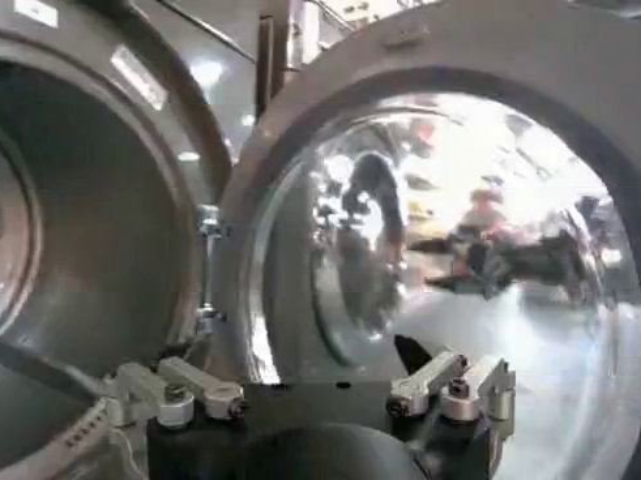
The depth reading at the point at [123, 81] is 448 mm.
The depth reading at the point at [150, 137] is 489 mm.
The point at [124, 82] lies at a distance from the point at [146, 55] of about 44 mm.
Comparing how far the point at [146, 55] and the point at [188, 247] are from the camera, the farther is the point at [188, 247].
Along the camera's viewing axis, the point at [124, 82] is 450 mm out.
